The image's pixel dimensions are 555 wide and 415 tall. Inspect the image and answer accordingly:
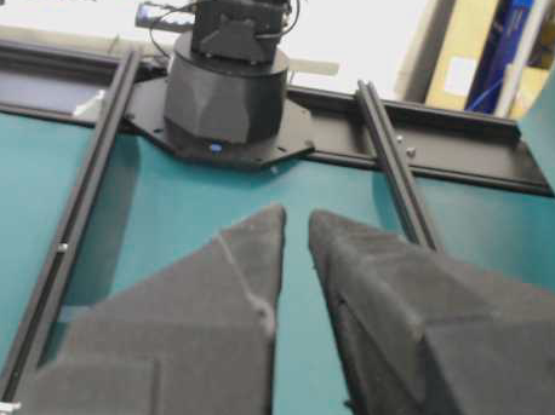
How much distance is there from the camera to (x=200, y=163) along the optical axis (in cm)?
79.2

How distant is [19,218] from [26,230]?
0.059 feet

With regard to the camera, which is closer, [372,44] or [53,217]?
[53,217]

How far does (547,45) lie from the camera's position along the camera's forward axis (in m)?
2.56

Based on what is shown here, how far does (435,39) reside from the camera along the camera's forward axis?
244.3 centimetres

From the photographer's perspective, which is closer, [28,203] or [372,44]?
[28,203]

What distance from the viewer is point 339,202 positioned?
2.589 ft

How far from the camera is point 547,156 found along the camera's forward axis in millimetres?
910

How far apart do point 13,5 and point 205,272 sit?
4.138 ft

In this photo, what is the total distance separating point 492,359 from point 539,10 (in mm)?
2203

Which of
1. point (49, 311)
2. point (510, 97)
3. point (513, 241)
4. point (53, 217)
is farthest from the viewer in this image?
point (510, 97)

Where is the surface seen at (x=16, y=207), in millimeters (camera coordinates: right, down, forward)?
(-225, 0, 671)

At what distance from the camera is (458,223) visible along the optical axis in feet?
2.63

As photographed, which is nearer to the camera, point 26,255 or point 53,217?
point 26,255

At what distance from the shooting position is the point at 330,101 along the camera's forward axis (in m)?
0.98

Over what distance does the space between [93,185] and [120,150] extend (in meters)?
0.13

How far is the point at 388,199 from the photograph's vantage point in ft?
2.67

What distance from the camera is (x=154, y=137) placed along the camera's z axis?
79.2cm

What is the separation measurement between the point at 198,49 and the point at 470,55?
1.77 metres

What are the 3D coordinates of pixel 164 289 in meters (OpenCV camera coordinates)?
(-0.014, 0.010, 0.096)

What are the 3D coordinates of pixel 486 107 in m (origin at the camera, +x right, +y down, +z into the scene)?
(0.686, -0.331, 2.608)

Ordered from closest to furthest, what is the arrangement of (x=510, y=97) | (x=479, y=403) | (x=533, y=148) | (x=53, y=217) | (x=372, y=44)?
(x=479, y=403) → (x=53, y=217) → (x=533, y=148) → (x=510, y=97) → (x=372, y=44)

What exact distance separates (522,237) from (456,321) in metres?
0.75
